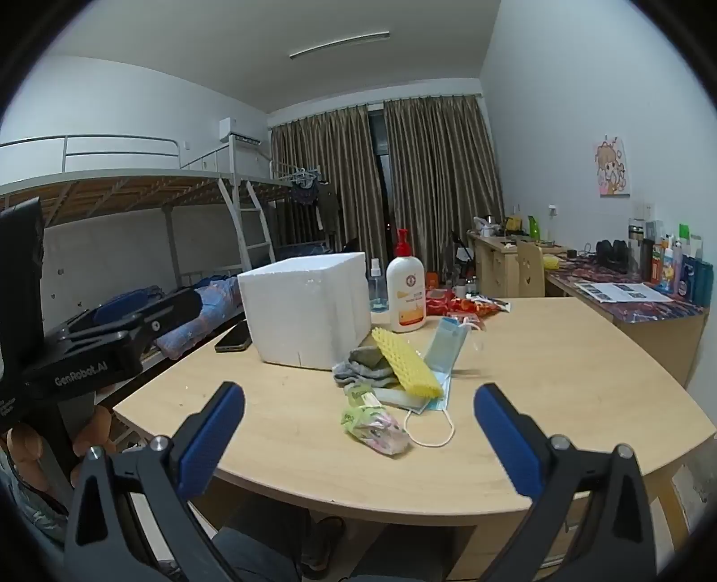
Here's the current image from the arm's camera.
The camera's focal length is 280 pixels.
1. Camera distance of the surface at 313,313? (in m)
0.4 meters
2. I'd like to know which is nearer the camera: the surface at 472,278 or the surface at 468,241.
the surface at 472,278
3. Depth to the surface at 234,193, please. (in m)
1.9 meters
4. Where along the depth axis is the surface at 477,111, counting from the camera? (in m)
2.9 meters
